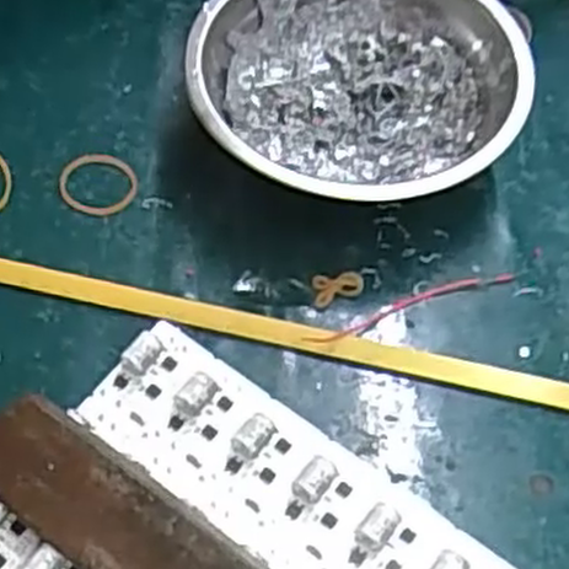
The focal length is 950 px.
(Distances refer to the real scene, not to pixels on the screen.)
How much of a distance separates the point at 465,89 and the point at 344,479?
0.565 feet

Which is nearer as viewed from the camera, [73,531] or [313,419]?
[73,531]

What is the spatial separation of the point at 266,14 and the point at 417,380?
0.169m

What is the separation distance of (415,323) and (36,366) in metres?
0.141

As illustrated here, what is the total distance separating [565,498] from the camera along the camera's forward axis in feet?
1.083

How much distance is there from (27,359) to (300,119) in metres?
0.150

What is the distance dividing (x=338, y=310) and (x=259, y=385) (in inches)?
1.67

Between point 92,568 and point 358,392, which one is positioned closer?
point 92,568

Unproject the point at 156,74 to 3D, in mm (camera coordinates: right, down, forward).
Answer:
(-57, -92, 424)

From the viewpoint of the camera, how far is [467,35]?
0.403 metres

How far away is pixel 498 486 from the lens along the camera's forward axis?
1.081ft

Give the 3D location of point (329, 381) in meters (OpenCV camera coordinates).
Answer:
(0.016, 0.036, 0.347)

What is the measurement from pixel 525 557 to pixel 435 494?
1.35 inches

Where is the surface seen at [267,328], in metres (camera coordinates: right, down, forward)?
(-0.007, 0.017, 0.351)

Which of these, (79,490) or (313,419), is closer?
(79,490)

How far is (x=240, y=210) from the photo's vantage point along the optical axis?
38.2 cm

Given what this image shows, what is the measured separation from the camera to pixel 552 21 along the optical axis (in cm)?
45.5

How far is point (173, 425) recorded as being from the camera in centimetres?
33.0

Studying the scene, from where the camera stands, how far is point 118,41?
0.434m

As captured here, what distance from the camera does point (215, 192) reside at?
38.5 centimetres

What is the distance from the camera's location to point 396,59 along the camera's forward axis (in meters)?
0.416
